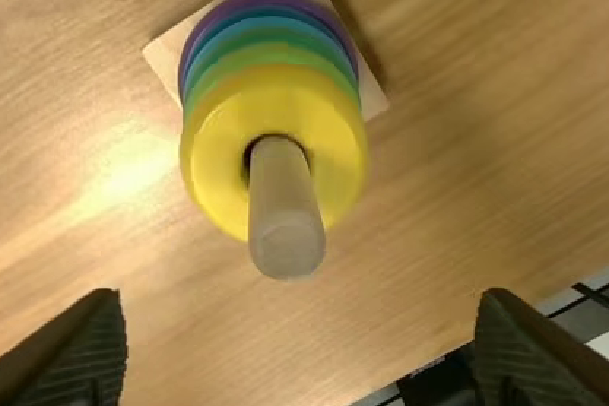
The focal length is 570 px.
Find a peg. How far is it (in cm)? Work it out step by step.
Location: (285, 227)
Opposite edges: (249, 208), (319, 208)
Span in the image = 319 - 249 = 70 px
True span ≈ 1.5 cm
Depth = focal length × true span / span in the image = 570 × 1.5 / 70 = 12.2 cm
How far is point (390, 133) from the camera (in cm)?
29.2
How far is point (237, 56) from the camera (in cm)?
16.6
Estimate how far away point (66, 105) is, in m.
0.278
